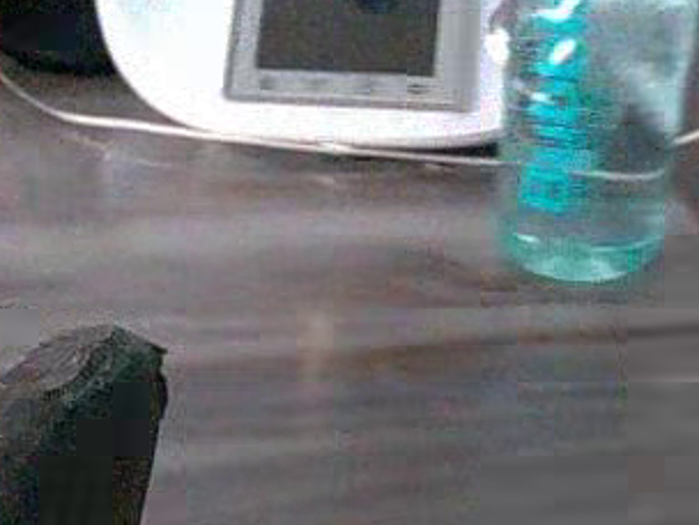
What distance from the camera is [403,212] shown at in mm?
410

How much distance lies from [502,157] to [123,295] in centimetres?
14.8

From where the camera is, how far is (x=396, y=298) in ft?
1.10

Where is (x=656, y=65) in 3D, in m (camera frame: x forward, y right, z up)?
(0.302, 0.101, 0.064)

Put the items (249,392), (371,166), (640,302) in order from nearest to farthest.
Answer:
1. (249,392)
2. (640,302)
3. (371,166)

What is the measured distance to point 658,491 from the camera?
22.8 cm

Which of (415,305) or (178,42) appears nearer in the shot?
(415,305)

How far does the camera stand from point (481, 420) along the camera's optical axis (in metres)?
0.26

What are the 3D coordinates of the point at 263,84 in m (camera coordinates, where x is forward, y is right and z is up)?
(0.461, -0.041, 0.086)

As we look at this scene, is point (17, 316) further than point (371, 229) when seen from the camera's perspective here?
No

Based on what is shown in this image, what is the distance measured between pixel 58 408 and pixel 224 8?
42.1cm

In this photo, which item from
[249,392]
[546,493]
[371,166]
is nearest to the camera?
[546,493]

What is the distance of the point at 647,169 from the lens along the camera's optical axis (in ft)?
1.05

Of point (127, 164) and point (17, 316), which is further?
point (127, 164)

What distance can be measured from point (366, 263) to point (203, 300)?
0.216 feet

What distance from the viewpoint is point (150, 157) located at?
0.49 meters

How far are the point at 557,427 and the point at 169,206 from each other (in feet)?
0.75

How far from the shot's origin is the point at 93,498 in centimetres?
8.1

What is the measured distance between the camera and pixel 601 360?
0.29 meters

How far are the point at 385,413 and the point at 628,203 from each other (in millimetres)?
124

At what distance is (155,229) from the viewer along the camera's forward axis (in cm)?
40.0

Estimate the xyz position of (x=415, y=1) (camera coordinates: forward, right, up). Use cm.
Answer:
(46.5, 3.3, 12.8)

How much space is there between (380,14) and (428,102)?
5.2 centimetres
